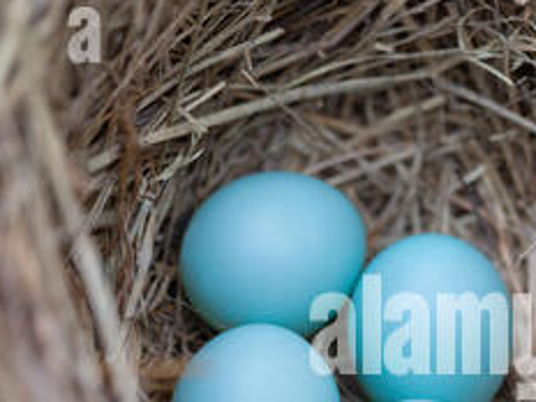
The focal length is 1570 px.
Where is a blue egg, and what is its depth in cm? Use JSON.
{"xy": [271, 250], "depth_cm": 17.3}
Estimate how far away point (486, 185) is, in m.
0.193
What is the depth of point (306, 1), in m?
0.184
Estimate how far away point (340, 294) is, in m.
0.182
